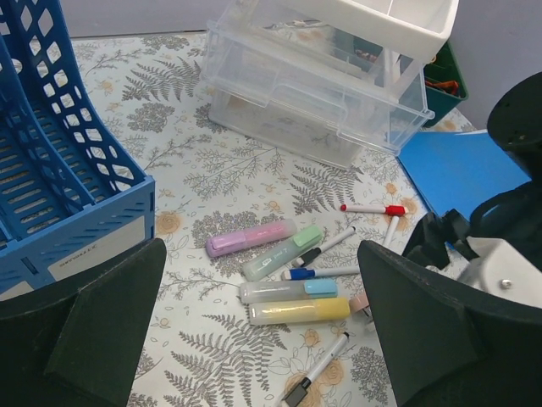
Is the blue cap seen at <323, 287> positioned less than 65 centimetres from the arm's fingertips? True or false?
true
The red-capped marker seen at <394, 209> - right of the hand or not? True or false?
true
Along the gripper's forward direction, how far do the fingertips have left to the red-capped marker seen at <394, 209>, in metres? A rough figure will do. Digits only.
0.23
